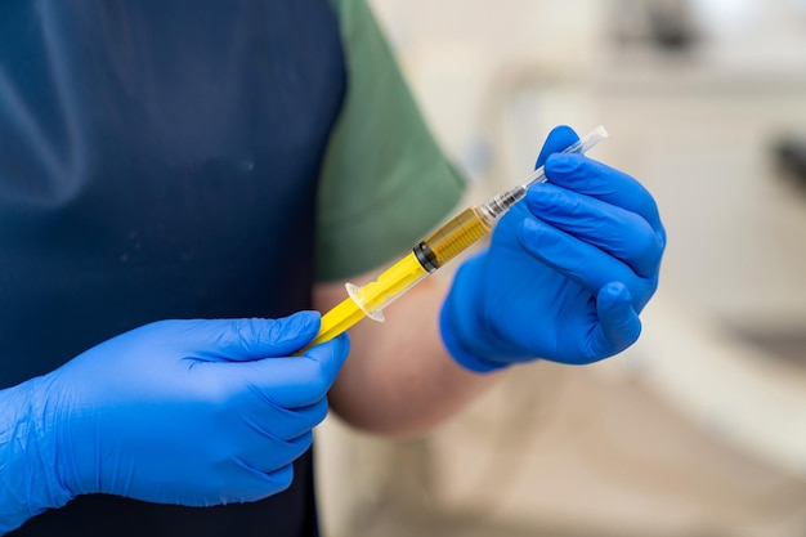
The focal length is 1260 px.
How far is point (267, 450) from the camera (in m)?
0.580
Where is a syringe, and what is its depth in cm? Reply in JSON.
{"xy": [431, 251], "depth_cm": 59.0}
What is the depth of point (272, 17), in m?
0.669
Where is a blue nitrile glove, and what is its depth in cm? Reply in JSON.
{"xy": [559, 271], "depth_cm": 58.5}
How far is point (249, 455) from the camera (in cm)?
57.7
